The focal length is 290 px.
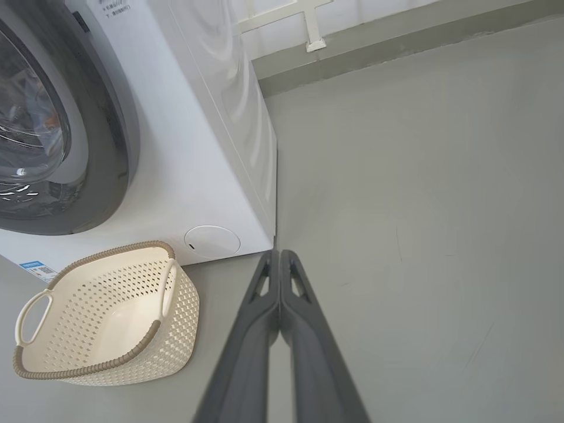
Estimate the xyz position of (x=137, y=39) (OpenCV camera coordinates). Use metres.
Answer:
(-0.149, -0.178, 0.285)

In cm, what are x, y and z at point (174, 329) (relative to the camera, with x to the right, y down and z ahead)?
(-15.9, 17.5, 41.6)

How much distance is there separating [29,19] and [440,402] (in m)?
0.573

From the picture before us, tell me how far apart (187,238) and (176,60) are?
0.310 meters

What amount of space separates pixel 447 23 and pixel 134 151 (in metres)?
0.988

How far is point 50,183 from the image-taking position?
393 millimetres

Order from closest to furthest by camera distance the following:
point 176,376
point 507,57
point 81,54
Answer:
point 81,54, point 176,376, point 507,57

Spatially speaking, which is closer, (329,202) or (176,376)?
(176,376)

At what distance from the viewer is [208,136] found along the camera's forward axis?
367 millimetres

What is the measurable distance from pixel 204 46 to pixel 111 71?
13.4 cm

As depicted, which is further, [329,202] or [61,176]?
[329,202]

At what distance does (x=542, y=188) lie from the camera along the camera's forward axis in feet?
1.579

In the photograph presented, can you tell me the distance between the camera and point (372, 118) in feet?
2.508

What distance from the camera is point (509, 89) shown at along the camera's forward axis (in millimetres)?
681

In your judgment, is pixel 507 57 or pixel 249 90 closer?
pixel 249 90

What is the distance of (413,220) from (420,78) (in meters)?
0.527

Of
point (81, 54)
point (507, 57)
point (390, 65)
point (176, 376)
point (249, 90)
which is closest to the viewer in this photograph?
point (81, 54)

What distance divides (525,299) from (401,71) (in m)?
0.743

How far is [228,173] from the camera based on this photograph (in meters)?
0.409

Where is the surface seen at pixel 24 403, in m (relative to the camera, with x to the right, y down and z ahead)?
(-0.488, 0.366, 0.497)

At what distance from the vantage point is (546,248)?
41.5 centimetres

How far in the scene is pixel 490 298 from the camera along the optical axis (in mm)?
396

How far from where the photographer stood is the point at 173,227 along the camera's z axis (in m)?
0.497
